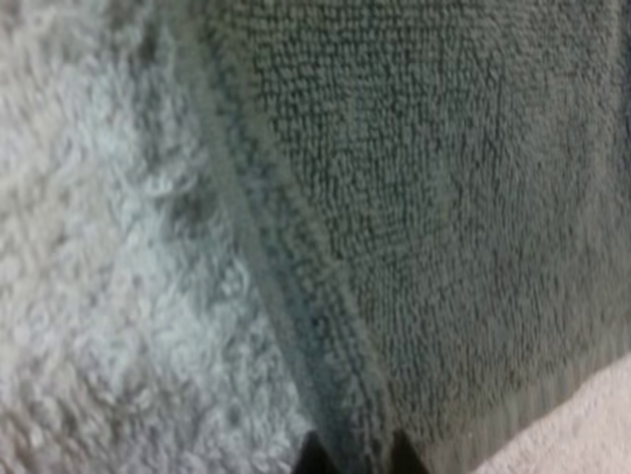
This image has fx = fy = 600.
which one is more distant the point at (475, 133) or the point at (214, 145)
the point at (475, 133)
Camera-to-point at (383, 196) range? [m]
0.129 m
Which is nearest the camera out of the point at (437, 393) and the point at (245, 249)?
the point at (245, 249)
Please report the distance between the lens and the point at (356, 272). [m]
0.128 m
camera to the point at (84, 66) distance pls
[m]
0.116 m
